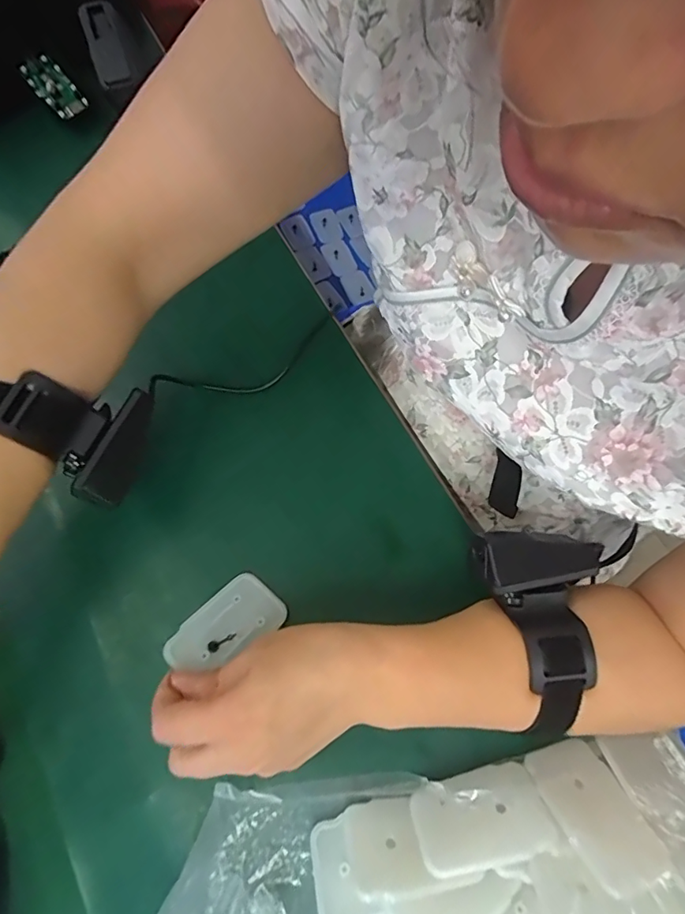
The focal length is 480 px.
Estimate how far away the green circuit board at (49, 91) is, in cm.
45.4
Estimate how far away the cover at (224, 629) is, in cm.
29.6
